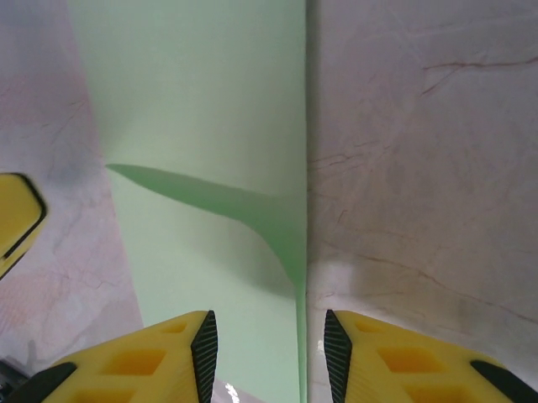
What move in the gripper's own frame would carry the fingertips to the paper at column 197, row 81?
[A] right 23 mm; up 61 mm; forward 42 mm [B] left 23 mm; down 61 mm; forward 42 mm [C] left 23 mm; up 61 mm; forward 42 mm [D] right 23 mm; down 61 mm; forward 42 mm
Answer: C
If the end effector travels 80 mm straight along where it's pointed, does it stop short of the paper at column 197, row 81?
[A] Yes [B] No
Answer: B
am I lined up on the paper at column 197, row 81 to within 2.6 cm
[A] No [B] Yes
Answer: A
